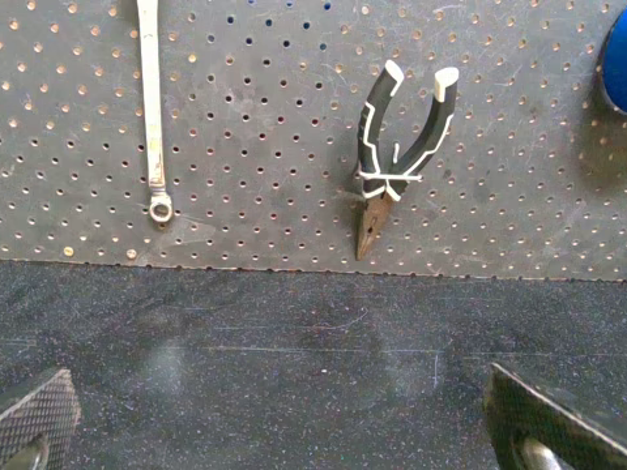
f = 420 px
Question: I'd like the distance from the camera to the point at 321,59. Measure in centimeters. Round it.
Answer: 30 centimeters, roughly.

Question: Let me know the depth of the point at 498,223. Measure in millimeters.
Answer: Its depth is about 379 millimeters.

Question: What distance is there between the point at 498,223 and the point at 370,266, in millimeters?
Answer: They're about 114 millimeters apart.

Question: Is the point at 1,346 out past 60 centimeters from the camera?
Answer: No

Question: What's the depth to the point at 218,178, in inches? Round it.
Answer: The camera is 13 inches from the point at 218,178.

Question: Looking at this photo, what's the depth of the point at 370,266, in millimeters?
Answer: The depth is 385 millimeters.

